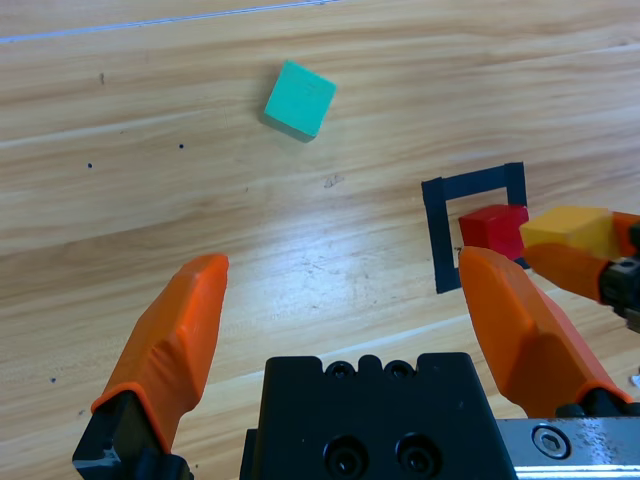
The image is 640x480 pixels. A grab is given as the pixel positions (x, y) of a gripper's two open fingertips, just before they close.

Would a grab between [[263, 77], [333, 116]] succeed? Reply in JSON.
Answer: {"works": true}

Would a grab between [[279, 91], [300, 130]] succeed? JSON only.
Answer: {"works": false, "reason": "too_narrow"}

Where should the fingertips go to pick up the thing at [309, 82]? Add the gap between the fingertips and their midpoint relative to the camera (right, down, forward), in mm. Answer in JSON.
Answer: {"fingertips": [[257, 89], [331, 125]], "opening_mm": 62, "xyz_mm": [-18, -104, 300]}

